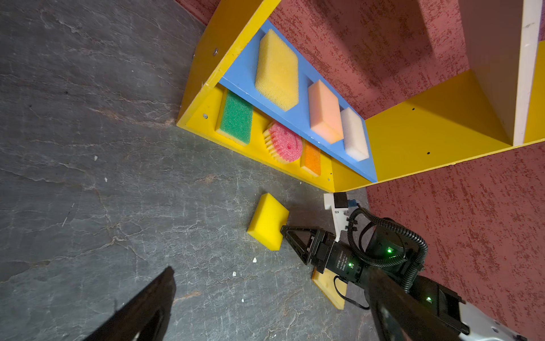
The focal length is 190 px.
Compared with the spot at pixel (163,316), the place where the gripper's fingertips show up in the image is higher.
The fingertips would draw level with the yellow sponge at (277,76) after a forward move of 25cm.
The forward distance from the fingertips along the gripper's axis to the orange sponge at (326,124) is 29cm.
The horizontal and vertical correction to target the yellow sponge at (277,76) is 1cm to the right and 8cm up.
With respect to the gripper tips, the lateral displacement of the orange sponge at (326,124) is 11cm to the right.
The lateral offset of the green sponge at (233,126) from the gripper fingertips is 7cm to the left.
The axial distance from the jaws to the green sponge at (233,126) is 32cm.
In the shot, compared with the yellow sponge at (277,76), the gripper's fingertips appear lower.
